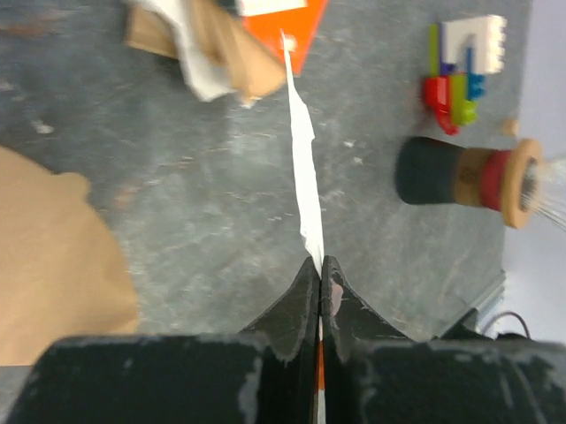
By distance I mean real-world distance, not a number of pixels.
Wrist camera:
[request] Tell me the distance between point 126,289 and point 394,126.
[reply] 13.3 inches.
[request] camera to point 398,188 distance pls
[reply] 18.6 inches.
[request] Which one's further back, point 394,126 or point 116,33?
[reply] Point 394,126.
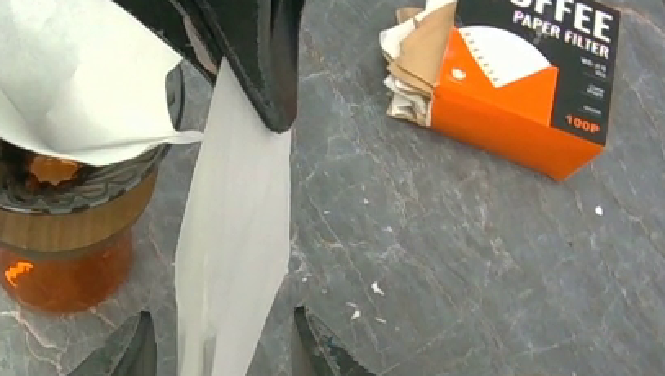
[request] Tell me the distance between point 579,76 and point 598,80.
[reply] 0.6 inches.
[request] camera to point 598,80 distance pls
[reply] 22.1 inches.
[request] Which one's further back, point 419,208 or point 41,15?
[reply] Point 419,208.
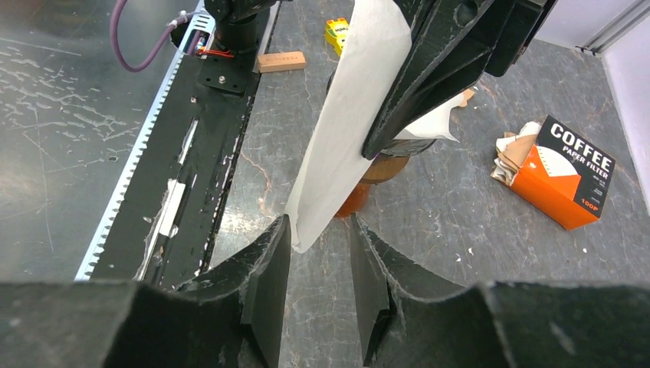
[request] Tell me the distance between point 324,73 and point 346,353.
[reply] 16.4 inches.
[request] camera to point 643,198 distance pls
[reply] 23.1 inches.
[request] Which one's further back, point 324,73 or point 110,251?
[reply] Point 324,73.
